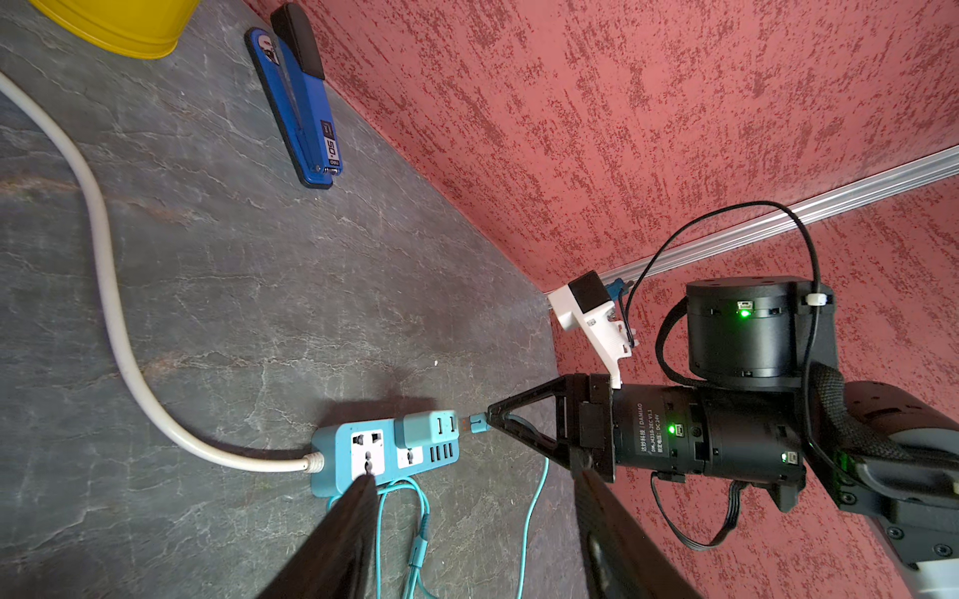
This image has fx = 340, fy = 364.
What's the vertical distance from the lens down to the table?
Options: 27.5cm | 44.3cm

27.5cm

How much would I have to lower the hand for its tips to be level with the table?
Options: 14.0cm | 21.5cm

21.5cm

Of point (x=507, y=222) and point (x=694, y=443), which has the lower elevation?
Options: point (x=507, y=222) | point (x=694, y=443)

point (x=507, y=222)

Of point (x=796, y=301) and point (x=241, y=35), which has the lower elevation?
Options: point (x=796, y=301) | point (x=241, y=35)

point (x=241, y=35)

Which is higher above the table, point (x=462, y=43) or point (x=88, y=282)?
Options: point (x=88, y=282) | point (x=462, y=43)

point (x=462, y=43)

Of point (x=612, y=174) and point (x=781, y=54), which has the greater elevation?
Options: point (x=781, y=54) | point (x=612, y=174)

point (x=781, y=54)

